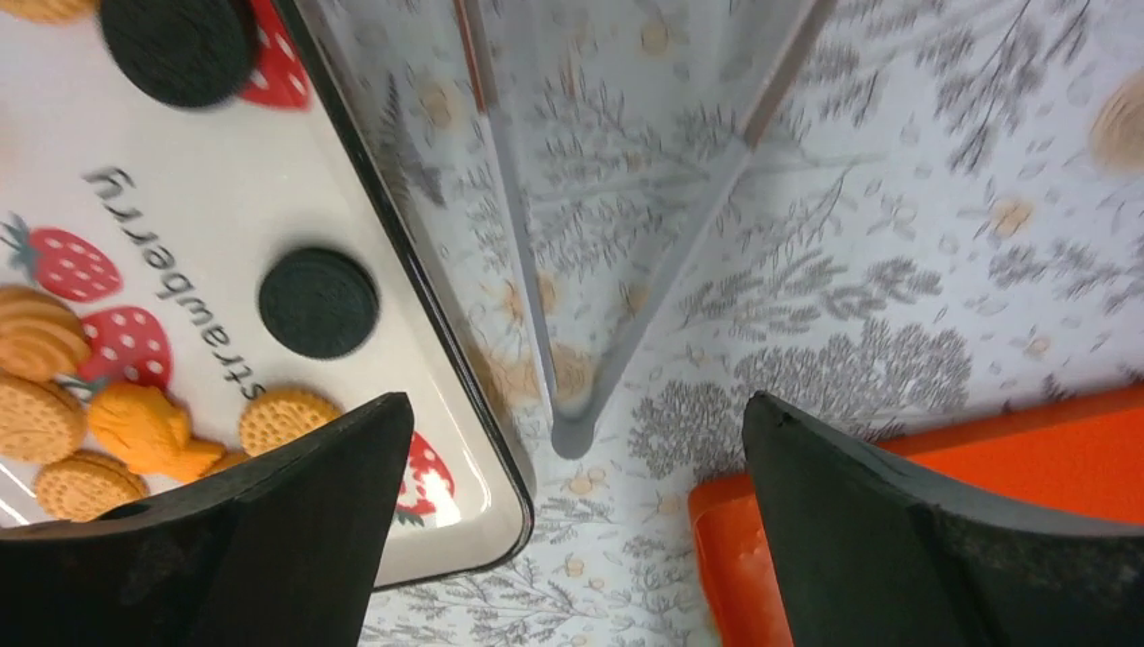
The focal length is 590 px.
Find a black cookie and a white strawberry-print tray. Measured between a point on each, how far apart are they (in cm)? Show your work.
Black cookie: pixel (320, 306), depth ~ 22.4 cm
White strawberry-print tray: pixel (161, 198), depth ~ 21.7 cm
Gap in the image plane ~ 7.0 cm
Depth gap = 22.4 - 21.7 = 0.7 cm
Total distance = sqrt(gap in the image plane**2 + depth gap**2) = sqrt(7.0**2 + 0.7**2) = 7.0 cm
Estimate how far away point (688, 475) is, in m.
0.288
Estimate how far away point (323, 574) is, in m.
0.100
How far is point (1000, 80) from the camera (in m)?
0.197
